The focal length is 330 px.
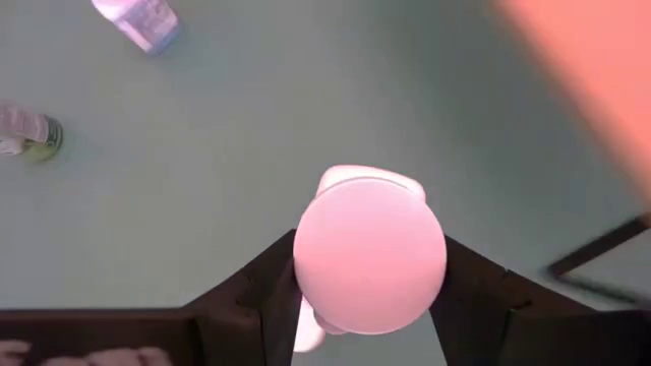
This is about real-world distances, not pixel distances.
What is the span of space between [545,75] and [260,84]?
0.269 meters

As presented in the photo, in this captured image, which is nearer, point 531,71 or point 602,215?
point 602,215

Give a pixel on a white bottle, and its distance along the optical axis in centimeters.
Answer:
(368, 253), 8.4 centimeters

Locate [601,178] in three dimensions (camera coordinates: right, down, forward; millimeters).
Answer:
(237, -5, 282)

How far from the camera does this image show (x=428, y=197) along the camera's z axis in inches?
11.54

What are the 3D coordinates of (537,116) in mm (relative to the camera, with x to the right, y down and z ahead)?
(190, -62, 296)

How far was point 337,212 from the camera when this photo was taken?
8.5 cm

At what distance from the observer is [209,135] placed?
32.3 cm

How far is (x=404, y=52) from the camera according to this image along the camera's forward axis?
1.043 ft

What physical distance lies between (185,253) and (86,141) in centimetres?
16.0

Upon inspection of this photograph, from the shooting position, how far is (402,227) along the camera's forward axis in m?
0.084

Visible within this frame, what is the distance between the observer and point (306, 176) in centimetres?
30.7

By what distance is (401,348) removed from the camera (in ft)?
0.902

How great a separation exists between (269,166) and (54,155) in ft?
0.743

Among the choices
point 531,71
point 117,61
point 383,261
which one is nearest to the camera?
point 383,261

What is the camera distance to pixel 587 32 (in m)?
0.304

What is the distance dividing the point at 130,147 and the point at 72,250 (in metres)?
0.113

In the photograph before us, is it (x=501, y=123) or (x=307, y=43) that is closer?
(x=501, y=123)
